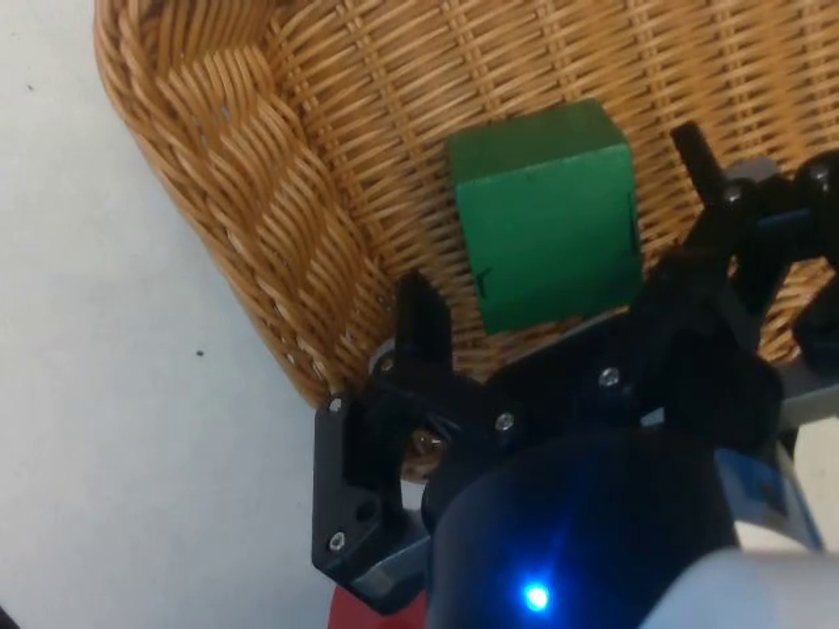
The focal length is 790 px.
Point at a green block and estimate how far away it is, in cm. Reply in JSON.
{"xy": [546, 177], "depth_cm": 22.1}
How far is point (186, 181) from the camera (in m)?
0.223
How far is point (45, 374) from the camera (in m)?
0.331
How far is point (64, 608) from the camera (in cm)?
39.6
